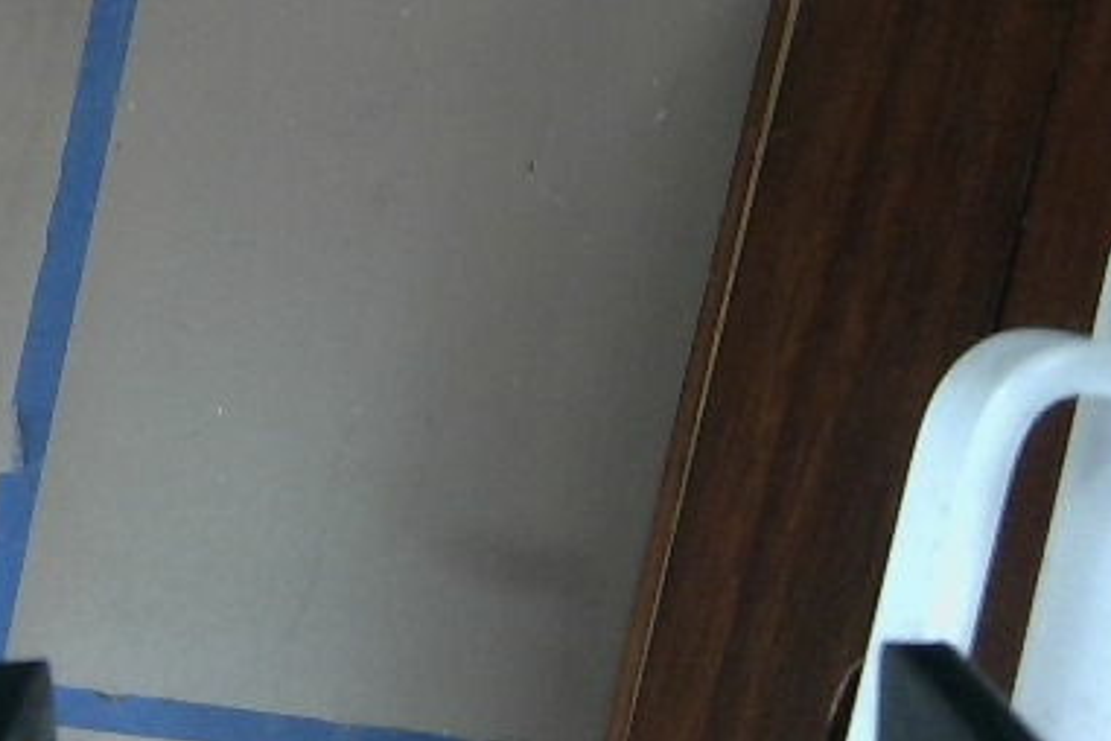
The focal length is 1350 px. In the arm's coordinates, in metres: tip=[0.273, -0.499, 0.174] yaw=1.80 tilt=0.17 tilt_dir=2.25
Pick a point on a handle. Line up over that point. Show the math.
Handle: pixel (1109, 564)
Spot straight below the gripper: (300, 407)
Error right in the image: about 0.097 m
Error up in the image: about 0.004 m
Image right, in the arm's axes = (cos(yaw), sin(yaw)) = (cos(1.80), sin(1.80)) = (-0.227, 0.974)
Image up, in the arm's axes = (-sin(yaw), cos(yaw)) = (-0.974, -0.227)
Move = error right * image right + error up * image up = 0.097 * (-0.227, 0.974) + 0.004 * (-0.974, -0.227) = (-0.026, 0.094) m
New position = tip + move = (0.273, -0.499) + (-0.026, 0.094) = (0.247, -0.405) m
Length of the move = sqrt((-0.026)^2 + 0.094^2) = 0.098 m
Lined up before moving (within 0.02 m)? 0.098 >= 0.02, so no
